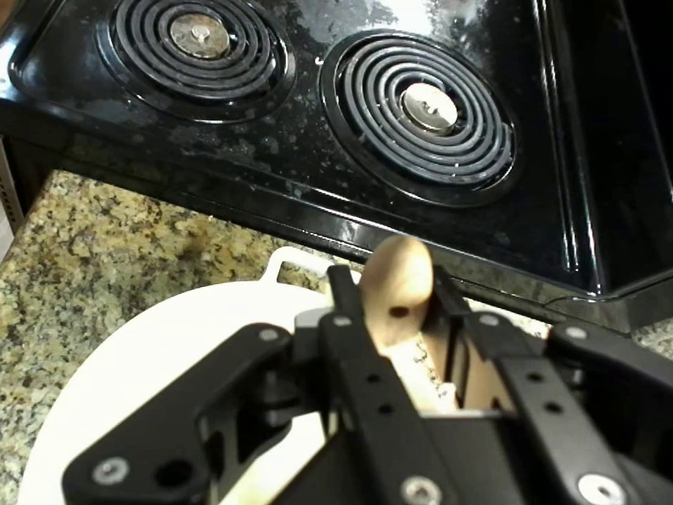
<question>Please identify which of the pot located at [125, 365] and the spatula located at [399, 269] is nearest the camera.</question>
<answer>spatula</answer>
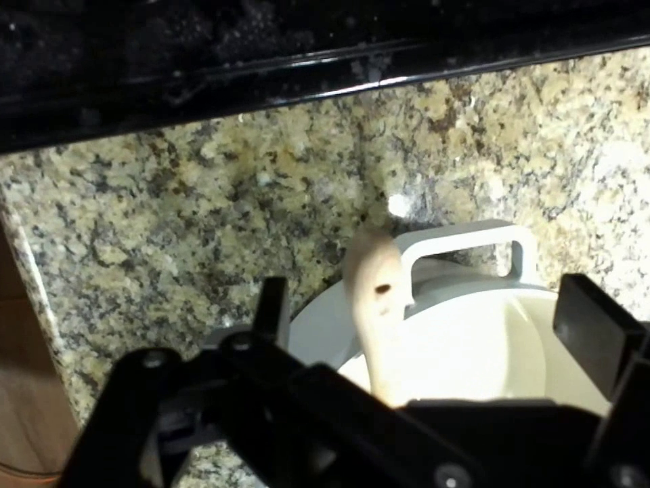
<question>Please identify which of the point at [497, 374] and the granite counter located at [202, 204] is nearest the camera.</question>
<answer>granite counter located at [202, 204]</answer>
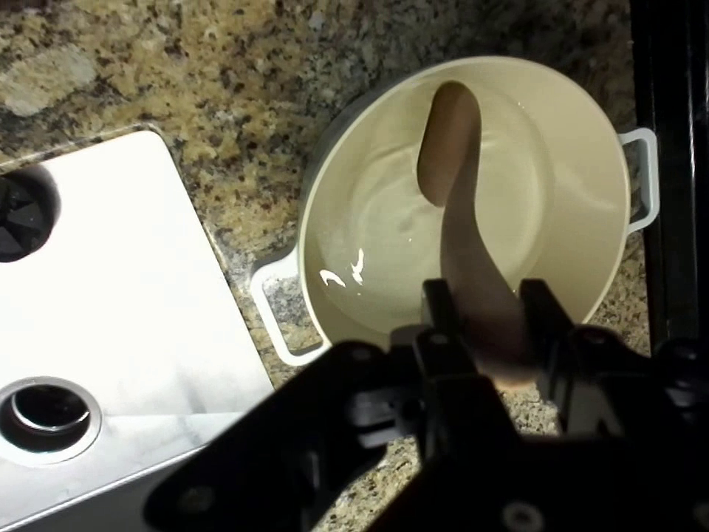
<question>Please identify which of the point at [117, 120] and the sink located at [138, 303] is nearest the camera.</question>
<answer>point at [117, 120]</answer>
